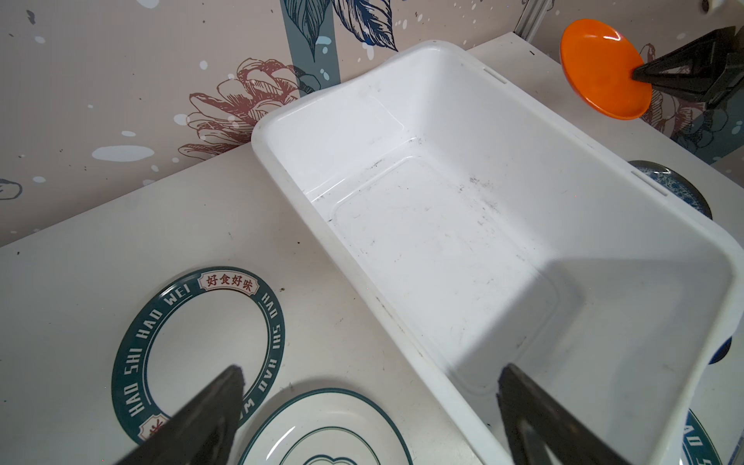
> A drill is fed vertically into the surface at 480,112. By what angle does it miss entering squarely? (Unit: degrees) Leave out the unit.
84
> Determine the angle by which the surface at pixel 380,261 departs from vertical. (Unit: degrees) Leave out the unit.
88
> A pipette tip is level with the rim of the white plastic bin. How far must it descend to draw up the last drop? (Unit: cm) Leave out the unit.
14.3
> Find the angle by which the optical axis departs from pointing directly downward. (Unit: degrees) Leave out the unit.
28
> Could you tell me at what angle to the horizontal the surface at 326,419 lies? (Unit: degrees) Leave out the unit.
26
